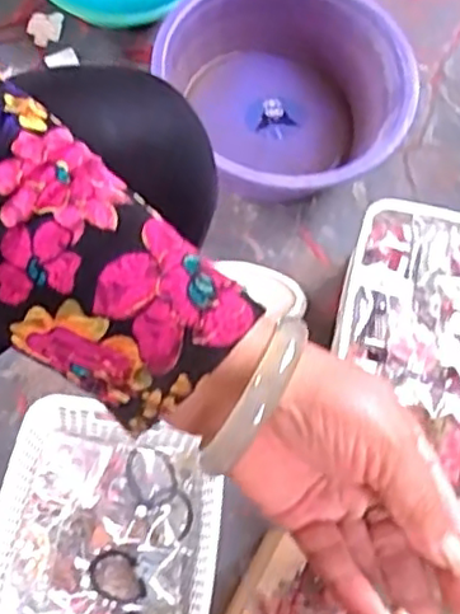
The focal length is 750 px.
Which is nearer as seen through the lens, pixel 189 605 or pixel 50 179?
pixel 50 179

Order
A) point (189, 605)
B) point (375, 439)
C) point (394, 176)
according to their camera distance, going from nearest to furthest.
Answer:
point (375, 439) < point (189, 605) < point (394, 176)

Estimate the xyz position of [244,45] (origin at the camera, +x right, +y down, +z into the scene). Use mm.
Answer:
(16, -332, 953)

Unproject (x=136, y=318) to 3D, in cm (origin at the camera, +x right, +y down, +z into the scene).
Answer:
(-3.8, 0.5, 30.3)

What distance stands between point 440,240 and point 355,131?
0.749ft

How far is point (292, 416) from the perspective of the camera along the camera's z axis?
0.303 m

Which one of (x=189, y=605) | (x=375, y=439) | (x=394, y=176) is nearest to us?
(x=375, y=439)

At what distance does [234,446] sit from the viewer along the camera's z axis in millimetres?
314

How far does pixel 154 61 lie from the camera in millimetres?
954

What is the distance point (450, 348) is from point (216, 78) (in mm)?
446

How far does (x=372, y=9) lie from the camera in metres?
0.900

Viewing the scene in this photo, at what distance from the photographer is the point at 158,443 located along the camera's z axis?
2.440 feet

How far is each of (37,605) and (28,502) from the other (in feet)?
0.315

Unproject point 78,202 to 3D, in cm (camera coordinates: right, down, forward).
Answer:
(-6.4, -4.4, 31.0)

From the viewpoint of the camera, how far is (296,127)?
0.964m

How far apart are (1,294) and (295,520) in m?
0.159

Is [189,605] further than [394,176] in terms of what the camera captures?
No

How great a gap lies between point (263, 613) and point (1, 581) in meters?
0.439

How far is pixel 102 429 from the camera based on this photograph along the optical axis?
2.484 feet

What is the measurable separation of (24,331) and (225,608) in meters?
0.512

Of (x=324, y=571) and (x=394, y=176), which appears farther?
(x=394, y=176)

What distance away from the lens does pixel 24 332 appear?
32.2 centimetres

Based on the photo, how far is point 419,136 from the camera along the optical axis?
96.6cm
